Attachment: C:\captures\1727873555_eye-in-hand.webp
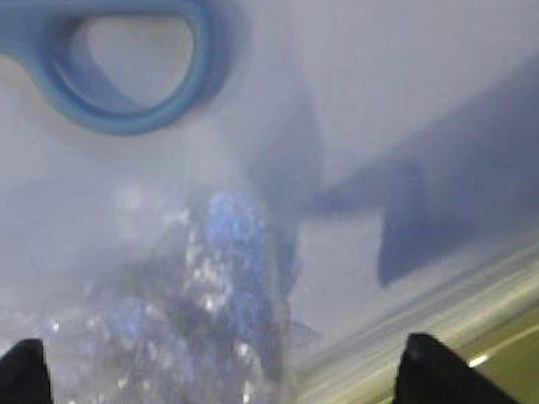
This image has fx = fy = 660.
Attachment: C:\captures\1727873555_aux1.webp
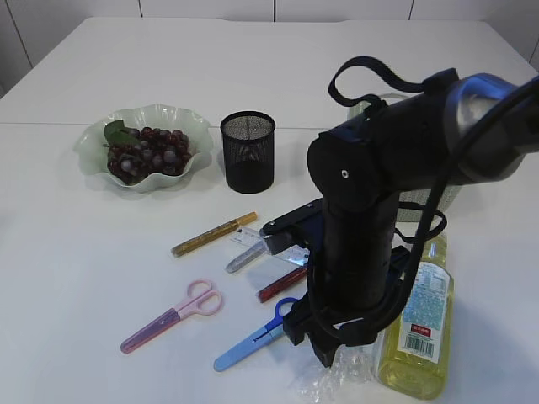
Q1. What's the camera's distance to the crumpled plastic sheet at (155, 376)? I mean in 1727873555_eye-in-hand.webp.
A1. 15.5cm

